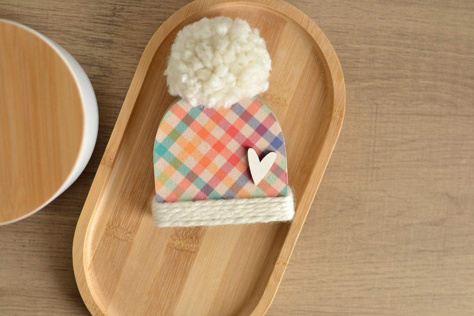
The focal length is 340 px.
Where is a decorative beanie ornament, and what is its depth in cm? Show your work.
Pixel: (220, 132)
Opposite edges: (217, 18), (221, 223)
Size in pixels = √((221 − 217)² + (223 − 18)²) = 205 px
Physical size ≈ 13.2 cm
Distance = focal length × physical size / size in pixels = 340 × 13.2 / 205 = 21.9 cm
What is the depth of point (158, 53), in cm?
23.2
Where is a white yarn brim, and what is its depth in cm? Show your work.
Pixel: (223, 211)
Opposite edges: (153, 214), (293, 208)
Size in pixels = √((293 − 153)² + (214 − 208)²) = 140 px
Physical size ≈ 9.1 cm
Distance = focal length × physical size / size in pixels = 340 × 9.1 / 140 = 22.1 cm
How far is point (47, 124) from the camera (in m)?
0.206
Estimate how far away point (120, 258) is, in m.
0.239
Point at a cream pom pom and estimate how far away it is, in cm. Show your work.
Pixel: (217, 62)
Opposite edges: (164, 72), (269, 54)
Size in pixels = √((269 − 164)² + (72 − 54)²) = 107 px
Physical size ≈ 6.2 cm
Distance = focal length × physical size / size in pixels = 340 × 6.2 / 107 = 19.7 cm
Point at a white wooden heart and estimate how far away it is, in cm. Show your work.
Pixel: (259, 165)
Opposite edges: (255, 184), (268, 153)
Size in pixels = √((268 − 255)² + (184 − 153)²) = 34 px
Physical size ≈ 2.2 cm
Distance = focal length × physical size / size in pixels = 340 × 2.2 / 34 = 22.0 cm
